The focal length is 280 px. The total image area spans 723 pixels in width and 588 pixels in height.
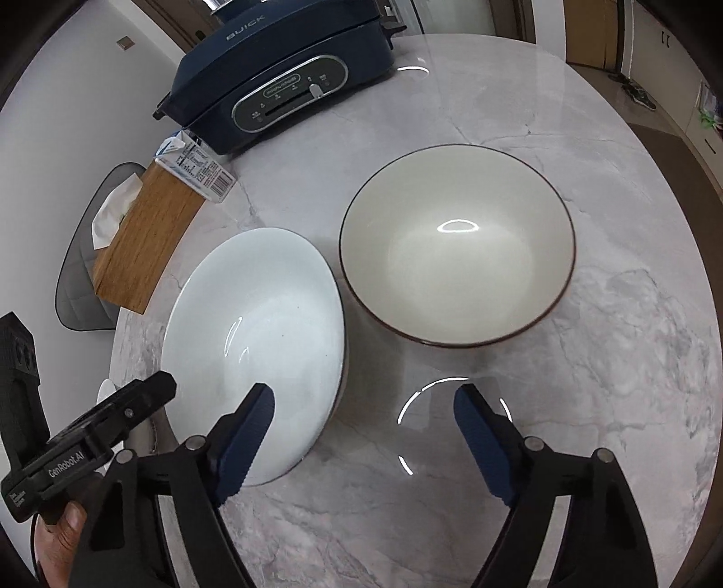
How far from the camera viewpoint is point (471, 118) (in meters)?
0.214

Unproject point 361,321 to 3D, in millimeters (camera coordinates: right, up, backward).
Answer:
(-1, -5, -190)

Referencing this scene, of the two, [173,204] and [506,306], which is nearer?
[506,306]

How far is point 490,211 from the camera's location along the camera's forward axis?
163 mm

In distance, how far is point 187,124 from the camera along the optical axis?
0.768ft

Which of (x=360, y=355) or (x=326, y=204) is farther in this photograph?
(x=326, y=204)

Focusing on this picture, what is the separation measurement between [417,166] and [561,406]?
172mm

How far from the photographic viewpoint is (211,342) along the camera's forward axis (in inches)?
7.89

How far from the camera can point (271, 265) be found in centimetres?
18.7

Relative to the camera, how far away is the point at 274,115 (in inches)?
11.29

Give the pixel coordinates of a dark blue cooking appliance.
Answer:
(279,77)

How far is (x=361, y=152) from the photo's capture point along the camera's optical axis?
0.246 m

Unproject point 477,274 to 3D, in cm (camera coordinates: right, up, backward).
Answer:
(7.4, 2.5, -16.8)

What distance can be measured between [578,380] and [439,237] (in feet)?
0.442

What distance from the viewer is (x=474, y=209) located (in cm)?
16.8

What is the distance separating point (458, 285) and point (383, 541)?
0.584ft

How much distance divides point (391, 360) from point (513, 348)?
0.078 metres

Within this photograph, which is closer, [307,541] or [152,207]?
[307,541]
